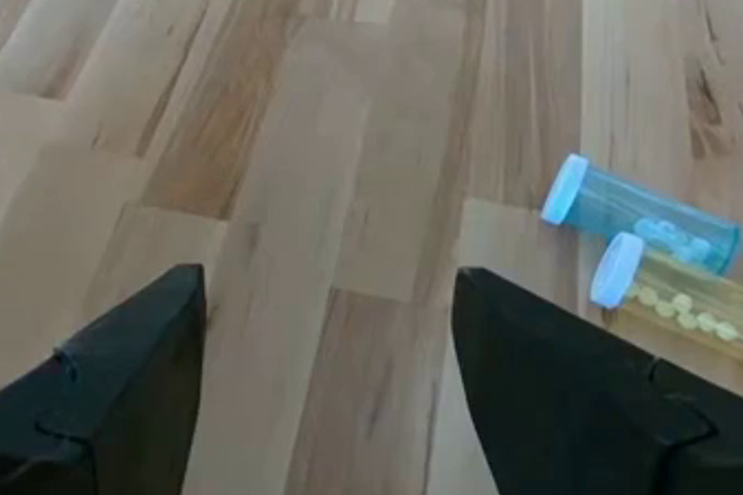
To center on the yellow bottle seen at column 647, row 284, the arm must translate right.
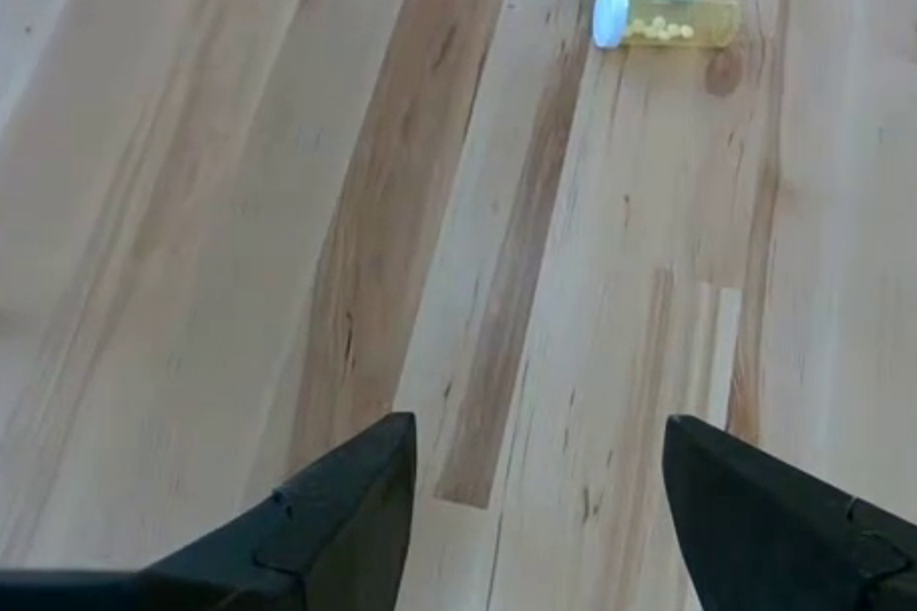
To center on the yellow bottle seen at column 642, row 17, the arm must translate right.
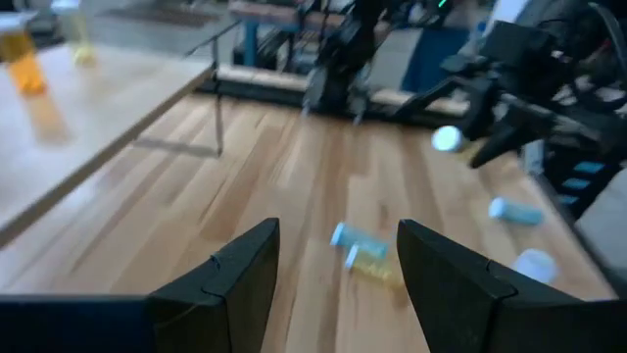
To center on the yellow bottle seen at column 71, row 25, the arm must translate left.
